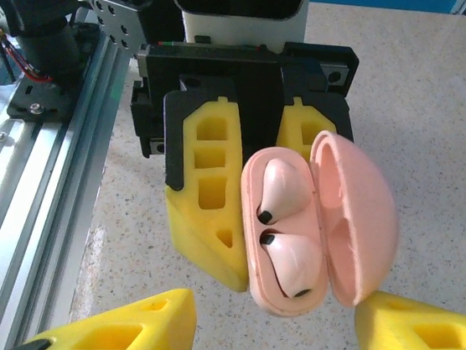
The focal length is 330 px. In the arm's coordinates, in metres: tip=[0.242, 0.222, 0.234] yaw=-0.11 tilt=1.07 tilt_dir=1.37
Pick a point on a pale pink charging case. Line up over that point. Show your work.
Pale pink charging case: at (261, 274)
Spot straight below the gripper: (274, 305)
Gap right in the image ~ -0.005 m
Gap up in the image ~ 0.006 m
Image right, in the arm's axes = (cos(yaw), sin(yaw)) = (cos(-0.11), sin(-0.11)) = (0.994, -0.110)
Image up, in the arm's axes = (-sin(yaw), cos(yaw)) = (0.110, 0.994)
Move = gap right * image right + gap up * image up = -0.005 * (0.994, -0.110) + 0.006 * (0.110, 0.994) = (-0.004, 0.007) m
New position = tip + move = (0.242, 0.222) + (-0.004, 0.007) = (0.238, 0.229) m
Length of the move = sqrt((-0.004)**2 + 0.007**2) = 0.008 m
Lined up already (within 0.02 m)? 0.008 < 0.02, so yes
